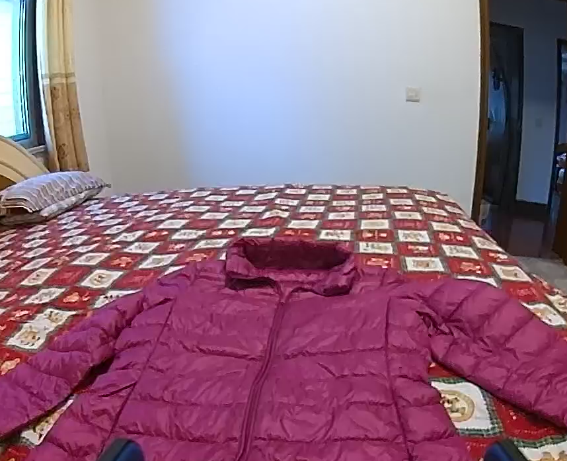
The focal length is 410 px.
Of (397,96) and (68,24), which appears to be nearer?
(68,24)

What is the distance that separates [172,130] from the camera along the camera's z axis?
8.301 feet

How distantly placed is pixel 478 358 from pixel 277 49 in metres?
2.328

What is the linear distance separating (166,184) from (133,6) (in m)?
1.292

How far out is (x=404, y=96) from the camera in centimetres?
235.7

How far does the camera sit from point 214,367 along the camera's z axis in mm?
446

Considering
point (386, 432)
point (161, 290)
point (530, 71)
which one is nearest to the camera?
point (386, 432)

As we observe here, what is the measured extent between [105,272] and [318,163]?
1.859m

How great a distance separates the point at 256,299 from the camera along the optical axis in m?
0.623

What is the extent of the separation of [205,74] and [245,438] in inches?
96.31

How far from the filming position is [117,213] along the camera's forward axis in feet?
4.730

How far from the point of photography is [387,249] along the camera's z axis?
2.903 feet

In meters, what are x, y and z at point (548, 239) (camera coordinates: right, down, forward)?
(2.507, -0.051, 3.287)

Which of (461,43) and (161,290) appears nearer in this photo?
(161,290)

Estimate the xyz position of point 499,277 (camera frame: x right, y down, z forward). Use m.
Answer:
(0.426, 0.075, 0.715)

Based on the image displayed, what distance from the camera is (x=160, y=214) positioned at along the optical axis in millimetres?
1328

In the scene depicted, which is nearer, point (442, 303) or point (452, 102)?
point (442, 303)

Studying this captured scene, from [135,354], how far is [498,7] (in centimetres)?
465.9

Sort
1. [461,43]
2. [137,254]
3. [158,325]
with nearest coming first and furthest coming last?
[158,325] → [137,254] → [461,43]

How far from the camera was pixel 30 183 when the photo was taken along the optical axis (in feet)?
5.036

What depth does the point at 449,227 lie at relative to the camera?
3.392 feet

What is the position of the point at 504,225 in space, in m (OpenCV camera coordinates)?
(2.174, -0.142, 3.609)

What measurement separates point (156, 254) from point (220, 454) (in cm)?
68.1
